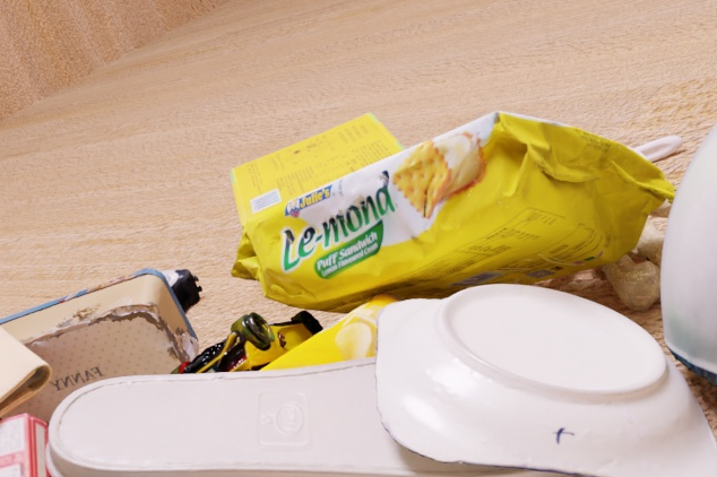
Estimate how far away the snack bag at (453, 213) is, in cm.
65.3
